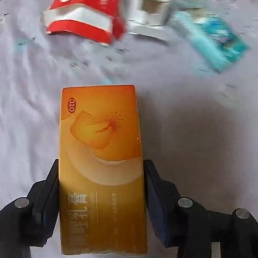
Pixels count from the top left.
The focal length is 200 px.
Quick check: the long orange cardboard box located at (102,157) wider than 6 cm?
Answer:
no
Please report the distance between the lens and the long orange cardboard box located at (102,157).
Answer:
~99 mm
